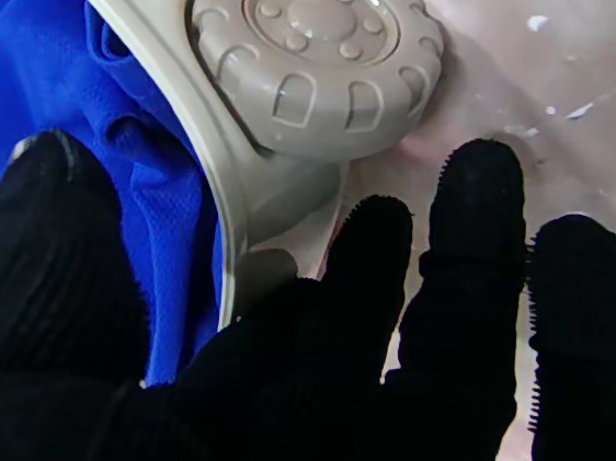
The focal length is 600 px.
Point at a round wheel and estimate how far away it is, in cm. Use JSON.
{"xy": [319, 38], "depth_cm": 12.3}
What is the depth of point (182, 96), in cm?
11.6
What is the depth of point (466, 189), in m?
0.121
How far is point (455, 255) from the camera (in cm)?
11.6
